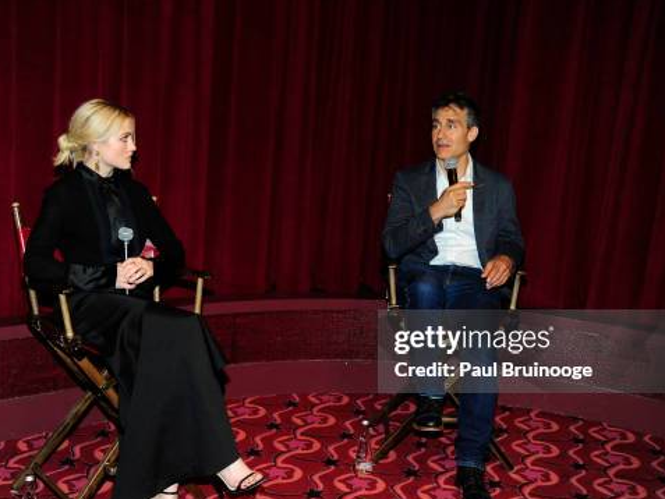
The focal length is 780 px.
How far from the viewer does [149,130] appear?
3938 mm

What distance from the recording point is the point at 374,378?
172 inches

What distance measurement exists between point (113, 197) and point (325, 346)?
1.68 m

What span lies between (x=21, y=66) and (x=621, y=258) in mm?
3265

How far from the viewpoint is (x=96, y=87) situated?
369 cm

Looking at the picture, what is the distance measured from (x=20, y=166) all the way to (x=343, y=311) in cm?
188

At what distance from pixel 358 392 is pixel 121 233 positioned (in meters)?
1.91

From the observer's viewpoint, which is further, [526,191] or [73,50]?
[526,191]

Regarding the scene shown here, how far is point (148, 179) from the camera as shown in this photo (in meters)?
3.98

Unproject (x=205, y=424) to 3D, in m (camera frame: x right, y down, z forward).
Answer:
(-0.42, 0.58, 2.58)

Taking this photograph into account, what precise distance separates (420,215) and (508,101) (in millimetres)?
1671

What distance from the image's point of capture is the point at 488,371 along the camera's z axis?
3209mm

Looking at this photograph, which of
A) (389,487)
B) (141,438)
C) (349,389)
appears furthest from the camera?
(349,389)

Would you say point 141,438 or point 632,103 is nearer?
point 141,438

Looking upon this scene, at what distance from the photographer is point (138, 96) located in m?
3.87

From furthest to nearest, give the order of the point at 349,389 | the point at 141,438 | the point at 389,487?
the point at 349,389 → the point at 389,487 → the point at 141,438

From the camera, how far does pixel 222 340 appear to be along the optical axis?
4124 mm

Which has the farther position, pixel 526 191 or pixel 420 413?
pixel 526 191

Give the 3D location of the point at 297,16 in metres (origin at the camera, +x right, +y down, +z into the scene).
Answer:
(-0.19, -1.30, 4.37)

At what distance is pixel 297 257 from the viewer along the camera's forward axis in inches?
183

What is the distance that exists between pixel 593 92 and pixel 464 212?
1403 millimetres

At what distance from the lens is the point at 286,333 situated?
4290mm

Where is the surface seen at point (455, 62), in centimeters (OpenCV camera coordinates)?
(75, -115, 485)
